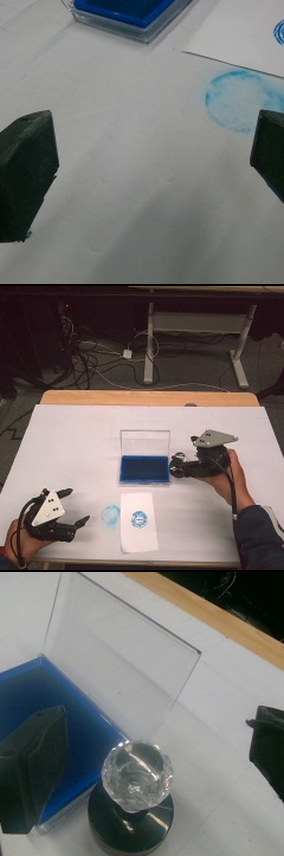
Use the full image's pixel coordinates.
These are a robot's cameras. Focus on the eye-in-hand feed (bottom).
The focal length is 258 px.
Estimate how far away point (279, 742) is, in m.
0.08
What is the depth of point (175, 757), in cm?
21.1
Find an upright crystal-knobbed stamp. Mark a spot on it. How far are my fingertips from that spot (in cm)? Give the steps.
Where the fingertips would meet: pixel (159, 729), depth ~ 11.2 cm
Upright crystal-knobbed stamp: pixel (135, 799), depth ~ 11.6 cm
Forward = object depth - fingertip depth = 11.6 - 11.2 = 0.4 cm
Right of the fingertips ~ -1.0 cm
Down from the fingertips ~ 3.2 cm
Straight-line distance = sqrt(forward**2 + right**2 + down**2) = sqrt(0.4**2 + (-1.0)**2 + 3.2**2) = 3.4 cm
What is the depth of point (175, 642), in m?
0.16
